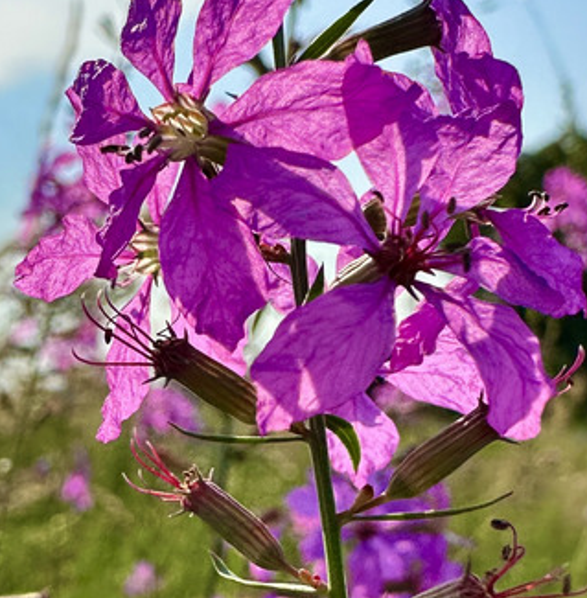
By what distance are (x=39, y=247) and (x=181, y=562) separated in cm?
423

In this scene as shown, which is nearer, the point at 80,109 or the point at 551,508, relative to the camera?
the point at 80,109

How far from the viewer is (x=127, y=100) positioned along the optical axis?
1.26m

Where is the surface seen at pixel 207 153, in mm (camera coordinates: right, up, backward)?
(-98, 164, -1231)

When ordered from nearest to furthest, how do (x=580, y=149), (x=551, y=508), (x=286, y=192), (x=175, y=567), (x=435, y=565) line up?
(x=286, y=192) < (x=435, y=565) < (x=580, y=149) < (x=175, y=567) < (x=551, y=508)

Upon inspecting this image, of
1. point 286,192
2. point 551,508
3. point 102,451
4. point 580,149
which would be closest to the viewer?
point 286,192

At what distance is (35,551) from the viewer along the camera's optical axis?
3935mm

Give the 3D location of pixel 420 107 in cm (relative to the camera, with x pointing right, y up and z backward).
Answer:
(13, 20, -117)

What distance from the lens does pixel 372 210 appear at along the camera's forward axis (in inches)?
49.5

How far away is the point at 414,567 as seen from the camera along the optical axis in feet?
8.57

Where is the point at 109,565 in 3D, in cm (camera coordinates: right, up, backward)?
(-96, -139, -564)

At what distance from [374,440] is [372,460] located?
3 cm

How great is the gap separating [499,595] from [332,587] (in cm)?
21

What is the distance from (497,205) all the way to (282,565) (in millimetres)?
501

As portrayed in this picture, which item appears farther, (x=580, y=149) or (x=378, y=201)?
(x=580, y=149)

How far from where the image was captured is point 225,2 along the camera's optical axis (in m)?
1.22

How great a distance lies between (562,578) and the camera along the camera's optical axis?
53.0 inches

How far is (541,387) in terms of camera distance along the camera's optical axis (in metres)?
1.13

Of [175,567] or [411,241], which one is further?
[175,567]

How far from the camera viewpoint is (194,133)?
49.8 inches

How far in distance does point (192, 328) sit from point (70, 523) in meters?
2.96

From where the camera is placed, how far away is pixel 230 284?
114 centimetres

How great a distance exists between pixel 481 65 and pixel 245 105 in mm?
262
